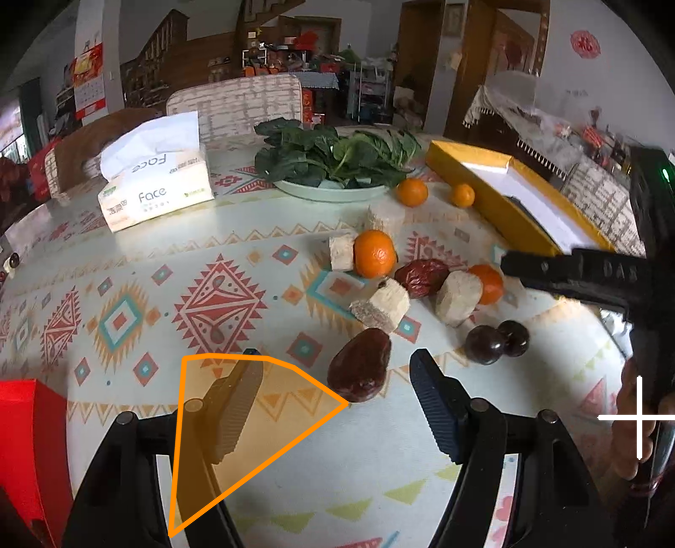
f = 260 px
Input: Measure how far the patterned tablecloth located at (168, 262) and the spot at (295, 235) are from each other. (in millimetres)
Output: 121 mm or so.
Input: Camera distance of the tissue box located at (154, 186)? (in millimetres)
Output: It's roughly 211 mm from the lens.
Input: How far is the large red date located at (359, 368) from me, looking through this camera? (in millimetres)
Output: Depth: 123 mm.
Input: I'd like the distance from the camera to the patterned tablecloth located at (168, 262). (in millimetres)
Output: Roughly 197 mm.
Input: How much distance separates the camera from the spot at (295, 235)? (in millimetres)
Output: Around 230 mm.
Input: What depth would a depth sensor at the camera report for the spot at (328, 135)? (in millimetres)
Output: Depth: 258 mm.
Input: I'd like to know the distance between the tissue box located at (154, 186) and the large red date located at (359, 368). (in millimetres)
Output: Close to 267 mm.
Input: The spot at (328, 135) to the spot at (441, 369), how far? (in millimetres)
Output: About 258 mm.
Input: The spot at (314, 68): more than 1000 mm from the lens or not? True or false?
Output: true
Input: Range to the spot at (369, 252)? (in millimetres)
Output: The spot at (369, 252) sits about 176 mm away.
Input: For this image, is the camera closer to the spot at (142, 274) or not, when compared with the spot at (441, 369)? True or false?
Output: false
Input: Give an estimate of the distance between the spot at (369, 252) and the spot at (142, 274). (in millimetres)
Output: Straight line: 197 mm.
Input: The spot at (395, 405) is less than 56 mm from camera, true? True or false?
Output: false
